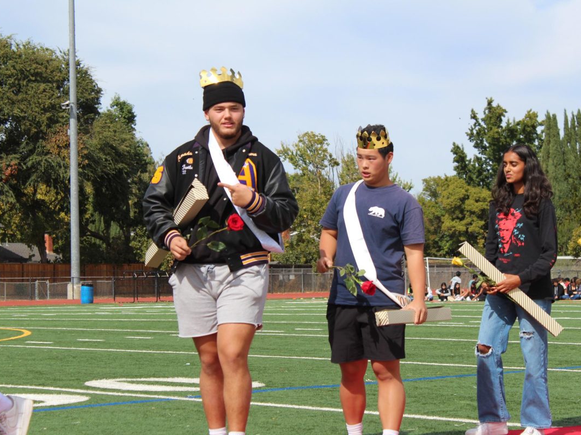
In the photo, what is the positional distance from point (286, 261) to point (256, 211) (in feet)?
188

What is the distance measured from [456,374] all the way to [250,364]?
2555 mm

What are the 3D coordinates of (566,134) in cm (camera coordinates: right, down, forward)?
(2231, -671, 7634)

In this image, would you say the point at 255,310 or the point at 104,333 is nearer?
the point at 255,310

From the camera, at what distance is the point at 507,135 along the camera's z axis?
73.7m

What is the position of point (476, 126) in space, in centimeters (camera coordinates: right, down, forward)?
(1481, -727, 7529)

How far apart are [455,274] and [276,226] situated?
4200 cm

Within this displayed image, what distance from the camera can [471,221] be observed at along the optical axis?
246 ft

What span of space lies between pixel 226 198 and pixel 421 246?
1248mm

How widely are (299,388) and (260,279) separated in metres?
3.66

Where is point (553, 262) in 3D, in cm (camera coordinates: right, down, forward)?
(175, 30, 628)

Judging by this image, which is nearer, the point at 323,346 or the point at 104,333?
the point at 323,346

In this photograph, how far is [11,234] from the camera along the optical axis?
6260 centimetres

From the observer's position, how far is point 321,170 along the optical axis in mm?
67454

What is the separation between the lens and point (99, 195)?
170 feet

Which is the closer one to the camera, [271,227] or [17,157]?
[271,227]

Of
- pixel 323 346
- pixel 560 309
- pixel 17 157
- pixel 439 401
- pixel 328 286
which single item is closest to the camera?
pixel 439 401

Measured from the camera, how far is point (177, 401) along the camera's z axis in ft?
26.0

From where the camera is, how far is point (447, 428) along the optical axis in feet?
21.4

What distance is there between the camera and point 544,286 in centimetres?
644

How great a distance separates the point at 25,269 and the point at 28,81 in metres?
10.00

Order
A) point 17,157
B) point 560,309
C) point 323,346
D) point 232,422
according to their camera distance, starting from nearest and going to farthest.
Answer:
point 232,422 → point 323,346 → point 560,309 → point 17,157

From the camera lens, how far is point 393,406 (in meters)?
5.52
